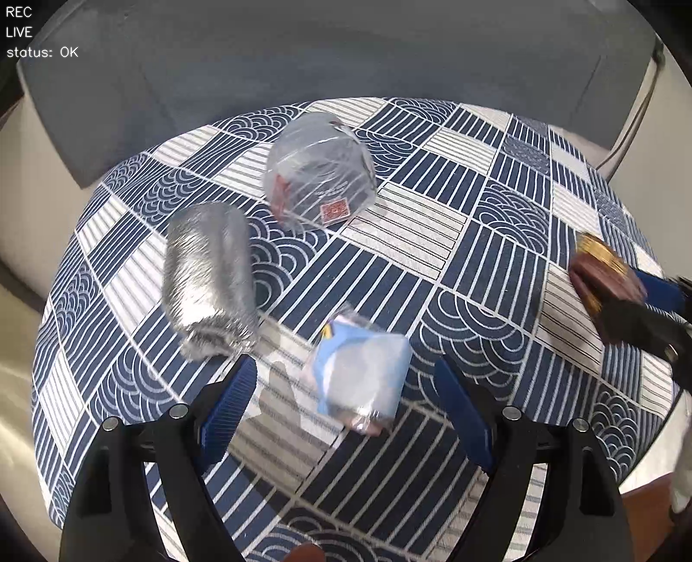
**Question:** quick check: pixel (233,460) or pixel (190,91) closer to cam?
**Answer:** pixel (233,460)

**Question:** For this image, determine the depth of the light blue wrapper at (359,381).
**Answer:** ~10.4 cm

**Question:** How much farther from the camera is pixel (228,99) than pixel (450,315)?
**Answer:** ~10.1 cm

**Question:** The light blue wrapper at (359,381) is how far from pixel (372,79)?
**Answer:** ~34.7 cm

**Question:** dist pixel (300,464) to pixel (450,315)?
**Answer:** ~11.7 cm

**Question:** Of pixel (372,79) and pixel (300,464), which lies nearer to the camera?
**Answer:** pixel (300,464)

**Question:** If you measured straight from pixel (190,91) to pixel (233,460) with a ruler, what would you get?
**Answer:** ~38.3 cm

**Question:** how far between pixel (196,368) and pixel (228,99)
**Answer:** ~31.7 cm

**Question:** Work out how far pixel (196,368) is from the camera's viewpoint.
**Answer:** ~13.5 cm

